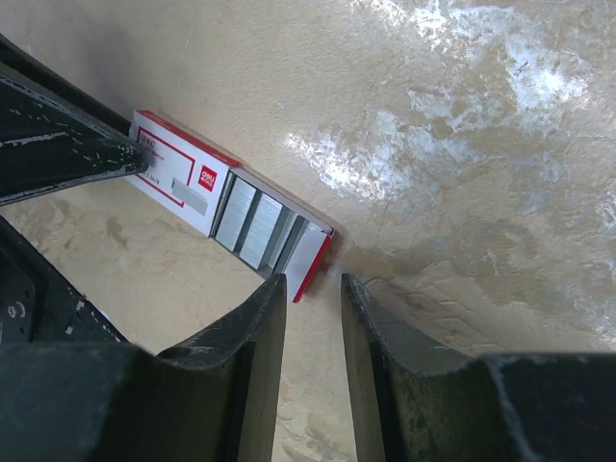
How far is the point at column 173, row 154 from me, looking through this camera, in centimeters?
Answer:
about 19.0 centimeters
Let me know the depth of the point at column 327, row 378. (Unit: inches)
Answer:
about 7.3 inches
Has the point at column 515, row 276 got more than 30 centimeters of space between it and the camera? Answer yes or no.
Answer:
no
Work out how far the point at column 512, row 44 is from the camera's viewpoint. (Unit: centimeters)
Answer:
about 12.2 centimeters
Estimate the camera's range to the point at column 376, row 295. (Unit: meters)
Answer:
about 0.164 meters
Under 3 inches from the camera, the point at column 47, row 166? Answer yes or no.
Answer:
no
